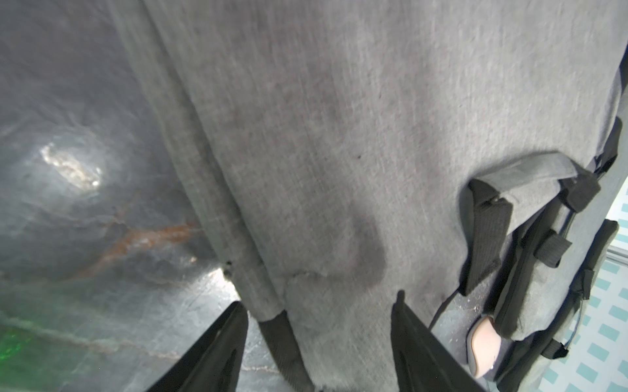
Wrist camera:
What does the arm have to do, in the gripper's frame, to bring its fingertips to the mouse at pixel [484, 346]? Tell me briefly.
It needs 23.5 cm right, 22.8 cm down and 11.7 cm forward.
